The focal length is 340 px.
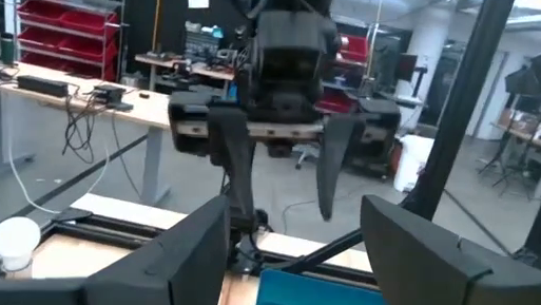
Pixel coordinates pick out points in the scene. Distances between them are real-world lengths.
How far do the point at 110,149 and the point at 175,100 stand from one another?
11.159 feet

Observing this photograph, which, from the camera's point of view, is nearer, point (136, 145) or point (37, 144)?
point (37, 144)

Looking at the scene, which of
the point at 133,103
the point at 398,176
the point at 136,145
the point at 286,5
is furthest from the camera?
the point at 398,176

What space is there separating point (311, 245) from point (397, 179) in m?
3.290

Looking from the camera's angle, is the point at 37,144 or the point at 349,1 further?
the point at 349,1

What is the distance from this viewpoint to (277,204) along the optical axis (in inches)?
120.68

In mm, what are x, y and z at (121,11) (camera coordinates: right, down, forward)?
(-1976, -1876, 4498)

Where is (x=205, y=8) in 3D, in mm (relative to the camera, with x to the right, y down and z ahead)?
(-877, -1918, 4557)

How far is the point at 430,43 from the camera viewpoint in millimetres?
4512

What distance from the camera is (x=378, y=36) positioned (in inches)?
175.76

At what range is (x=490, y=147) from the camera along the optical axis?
5.072 metres

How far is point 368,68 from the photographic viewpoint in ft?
14.070

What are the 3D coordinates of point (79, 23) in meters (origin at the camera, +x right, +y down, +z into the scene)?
(-2.405, -1.620, 4.252)

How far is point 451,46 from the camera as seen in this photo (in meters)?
4.540

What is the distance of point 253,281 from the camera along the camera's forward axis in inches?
27.76

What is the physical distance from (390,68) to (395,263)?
4527 mm

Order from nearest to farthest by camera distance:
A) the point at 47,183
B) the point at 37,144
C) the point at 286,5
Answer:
the point at 286,5, the point at 47,183, the point at 37,144

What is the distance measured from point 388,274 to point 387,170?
14.656ft

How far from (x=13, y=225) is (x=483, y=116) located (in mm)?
5817

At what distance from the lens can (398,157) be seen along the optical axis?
401.2 centimetres

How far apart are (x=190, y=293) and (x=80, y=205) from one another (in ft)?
2.868

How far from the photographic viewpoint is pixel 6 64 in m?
2.284

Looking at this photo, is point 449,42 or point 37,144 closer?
point 37,144
